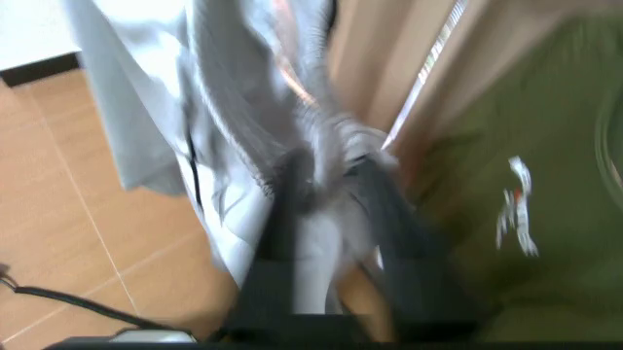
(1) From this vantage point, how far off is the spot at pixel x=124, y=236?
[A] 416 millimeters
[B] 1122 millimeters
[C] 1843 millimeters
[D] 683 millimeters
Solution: B
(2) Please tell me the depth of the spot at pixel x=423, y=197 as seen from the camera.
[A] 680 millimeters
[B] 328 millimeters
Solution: A
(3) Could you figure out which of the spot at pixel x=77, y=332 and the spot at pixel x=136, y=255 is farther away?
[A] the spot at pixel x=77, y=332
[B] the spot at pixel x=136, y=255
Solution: B
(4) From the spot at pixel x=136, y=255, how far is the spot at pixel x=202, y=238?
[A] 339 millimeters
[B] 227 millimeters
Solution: B
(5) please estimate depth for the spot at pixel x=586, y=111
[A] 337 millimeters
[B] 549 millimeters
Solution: A
